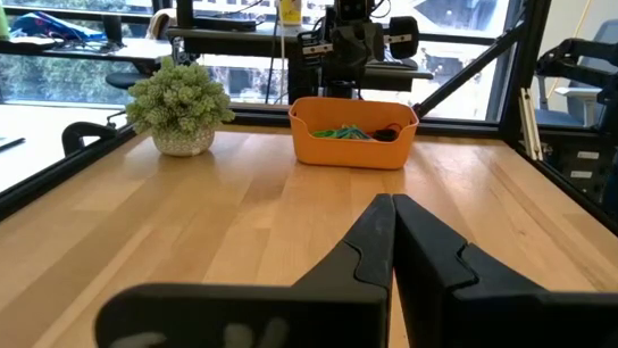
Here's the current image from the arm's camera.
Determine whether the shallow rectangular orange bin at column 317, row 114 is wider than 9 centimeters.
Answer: yes
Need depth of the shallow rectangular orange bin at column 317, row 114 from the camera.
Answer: ~26.9 inches
